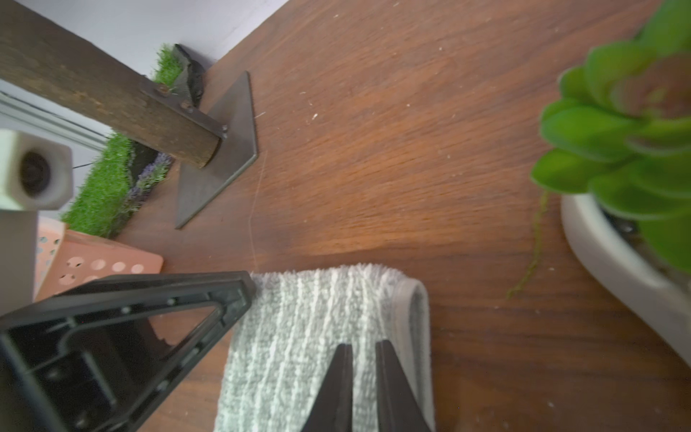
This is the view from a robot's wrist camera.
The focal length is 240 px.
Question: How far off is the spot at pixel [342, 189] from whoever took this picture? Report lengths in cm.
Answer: 17.5 cm from the camera.

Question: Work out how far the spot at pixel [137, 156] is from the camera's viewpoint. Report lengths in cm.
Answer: 35.8 cm, roughly.

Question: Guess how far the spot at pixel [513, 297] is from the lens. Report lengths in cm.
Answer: The camera is 10.6 cm from the spot at pixel [513, 297].

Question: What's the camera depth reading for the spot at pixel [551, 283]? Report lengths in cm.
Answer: 10.0 cm from the camera.

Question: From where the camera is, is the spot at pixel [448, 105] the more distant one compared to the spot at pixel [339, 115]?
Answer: No.

